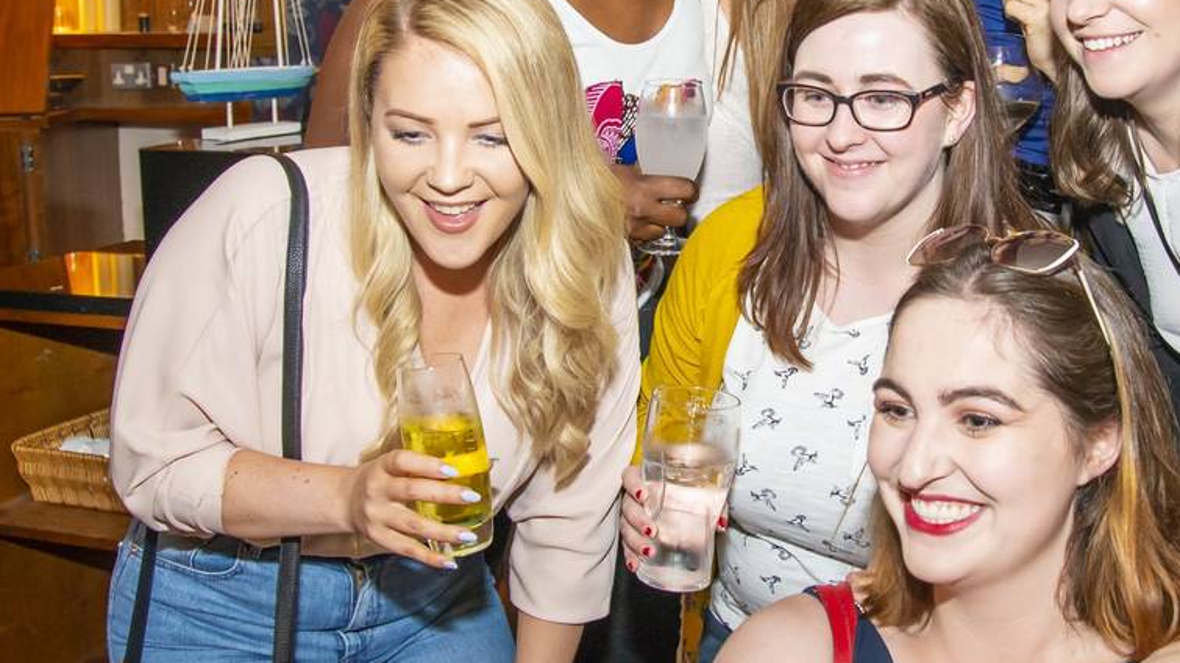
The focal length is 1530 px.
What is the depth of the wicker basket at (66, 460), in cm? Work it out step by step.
Edge pixels: (11, 453), (109, 453)
True span ≈ 18.7 cm
Apparent span = 109 − 11 = 98 px
Depth = focal length × true span / apparent span = 1530 × 18.7 / 98 = 291.9 cm
